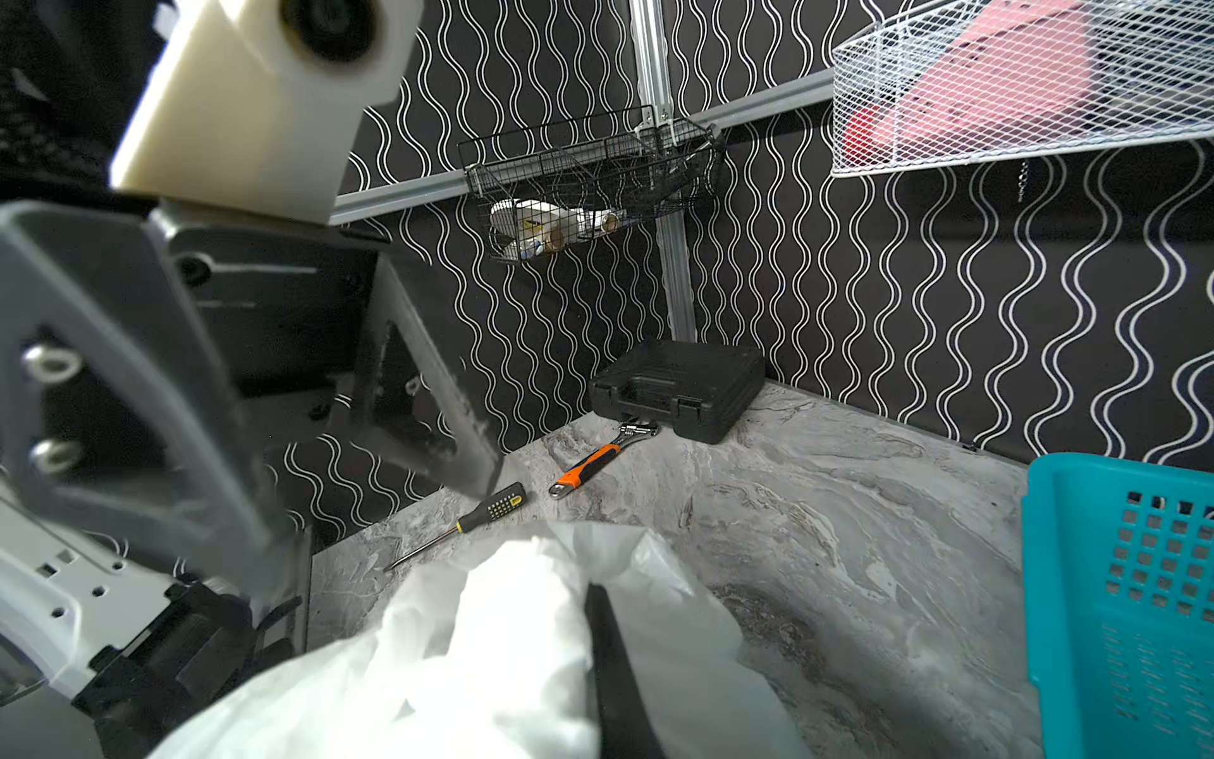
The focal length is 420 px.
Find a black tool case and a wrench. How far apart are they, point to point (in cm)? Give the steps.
Black tool case: pixel (675, 388), depth ≈ 64.7 cm
Wrench: pixel (602, 455), depth ≈ 61.8 cm
Offset in the image plane ≈ 14.4 cm
Depth offset = 64.7 - 61.8 = 2.9 cm
Straight-line distance = √(offset in the image plane² + depth offset²) = √(14.4² + 2.9²) = 14.7 cm
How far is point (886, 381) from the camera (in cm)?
57.9
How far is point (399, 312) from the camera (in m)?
0.135
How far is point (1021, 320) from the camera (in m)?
0.448
